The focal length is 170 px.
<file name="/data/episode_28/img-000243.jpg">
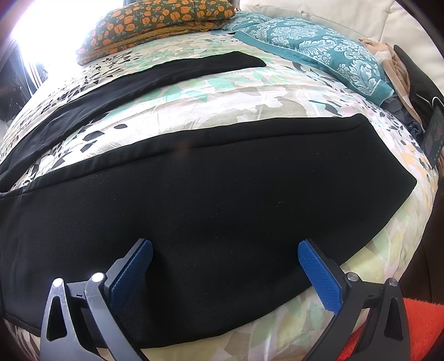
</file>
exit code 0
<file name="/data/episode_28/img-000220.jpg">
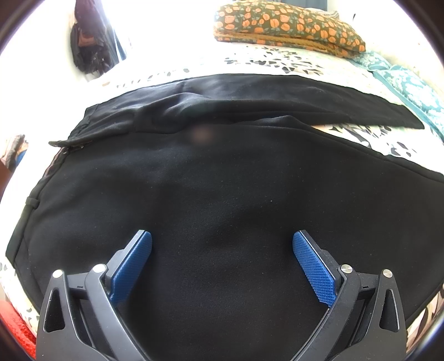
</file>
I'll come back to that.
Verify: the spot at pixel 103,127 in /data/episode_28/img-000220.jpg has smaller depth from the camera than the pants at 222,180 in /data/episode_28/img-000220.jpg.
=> nope
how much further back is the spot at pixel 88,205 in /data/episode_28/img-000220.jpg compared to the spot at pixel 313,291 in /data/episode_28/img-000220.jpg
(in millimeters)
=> I'd say 37 millimetres.
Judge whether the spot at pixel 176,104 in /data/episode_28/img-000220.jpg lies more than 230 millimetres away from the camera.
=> nope
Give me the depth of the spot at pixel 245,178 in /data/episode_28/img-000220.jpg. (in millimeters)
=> Approximately 126 millimetres.
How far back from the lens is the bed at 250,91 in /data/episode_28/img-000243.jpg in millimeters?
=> The camera is 209 millimetres from the bed at 250,91 in /data/episode_28/img-000243.jpg.
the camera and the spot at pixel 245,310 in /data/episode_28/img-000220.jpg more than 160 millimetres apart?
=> nope
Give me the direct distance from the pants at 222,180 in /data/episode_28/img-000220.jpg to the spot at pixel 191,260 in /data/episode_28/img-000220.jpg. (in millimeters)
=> Roughly 60 millimetres.
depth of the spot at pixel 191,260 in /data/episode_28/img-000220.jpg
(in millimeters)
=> Depth: 96 millimetres.
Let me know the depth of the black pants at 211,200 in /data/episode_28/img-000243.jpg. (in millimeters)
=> Depth: 114 millimetres.
